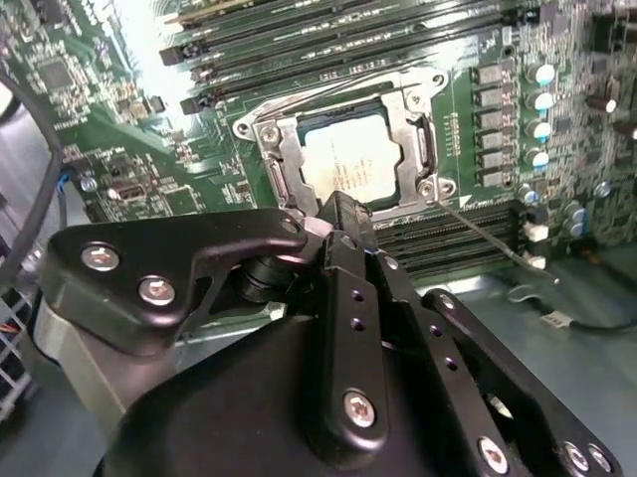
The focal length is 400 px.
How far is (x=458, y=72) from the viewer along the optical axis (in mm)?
180

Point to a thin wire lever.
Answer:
(486, 235)

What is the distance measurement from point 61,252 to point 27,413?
0.784 feet

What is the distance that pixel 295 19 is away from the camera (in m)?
0.166

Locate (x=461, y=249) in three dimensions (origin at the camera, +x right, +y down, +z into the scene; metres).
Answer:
(0.084, 0.008, 0.229)

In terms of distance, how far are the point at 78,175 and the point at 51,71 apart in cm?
5.1

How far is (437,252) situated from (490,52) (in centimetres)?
10.7

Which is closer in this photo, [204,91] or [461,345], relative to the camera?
[461,345]

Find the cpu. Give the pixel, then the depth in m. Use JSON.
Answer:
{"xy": [347, 160], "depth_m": 0.194}

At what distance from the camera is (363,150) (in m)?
0.191

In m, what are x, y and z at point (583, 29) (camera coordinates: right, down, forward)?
(0.118, -0.092, 0.172)

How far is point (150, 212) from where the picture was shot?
0.707 ft

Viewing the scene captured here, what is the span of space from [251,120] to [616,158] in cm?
18.9

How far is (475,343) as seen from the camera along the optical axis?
0.106 meters

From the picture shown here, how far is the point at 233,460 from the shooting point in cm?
5.3

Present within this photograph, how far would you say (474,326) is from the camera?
11.3 centimetres

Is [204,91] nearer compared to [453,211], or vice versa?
[204,91]

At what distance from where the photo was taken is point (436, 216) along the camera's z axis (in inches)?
8.67

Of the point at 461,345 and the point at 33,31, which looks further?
the point at 33,31
